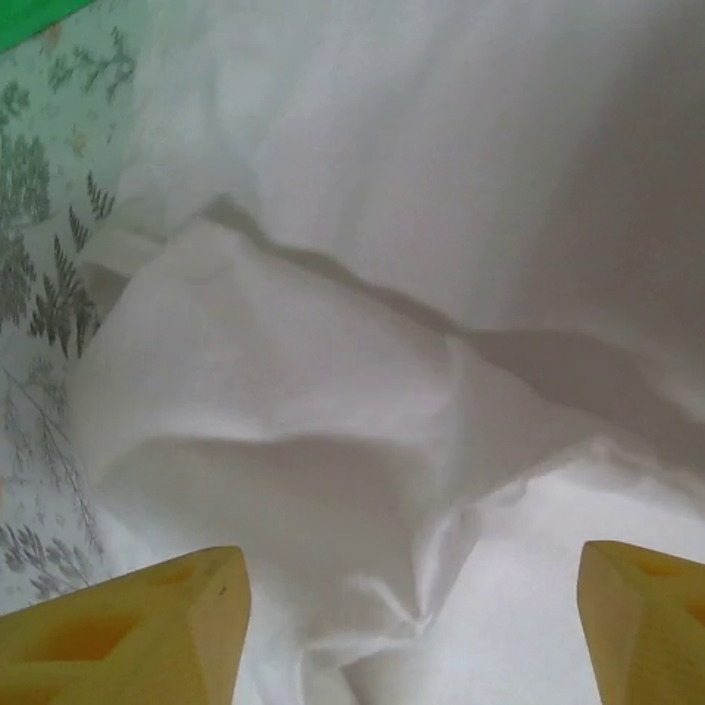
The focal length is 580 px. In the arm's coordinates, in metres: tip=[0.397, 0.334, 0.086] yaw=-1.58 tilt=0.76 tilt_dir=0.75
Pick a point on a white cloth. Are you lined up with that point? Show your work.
White cloth: pixel (597, 201)
Where the gripper would land, going straight down: (551, 504)
Gap right in the image ≈ 0.015 m
Gap up in the image ≈ 0.077 m
Image right, in the arm's axes = (cos(yaw), sin(yaw)) = (cos(-1.58), sin(-1.58)) = (-0.009, -1.000)
Image up, in the arm's axes = (-sin(yaw), cos(yaw)) = (1.000, -0.009)
Move = gap right × image right + gap up × image up = 0.015 × (-0.009, -1.000) + 0.077 × (1.000, -0.009) = (0.077, -0.016) m
Target = tip + move = (0.397, 0.334) + (0.077, -0.016) = (0.474, 0.318) m
Distance to move = √(0.077² + (-0.016)²) = 0.079 m
Lined up (within 0.02 m)? 0.079 ≥ 0.02, so no
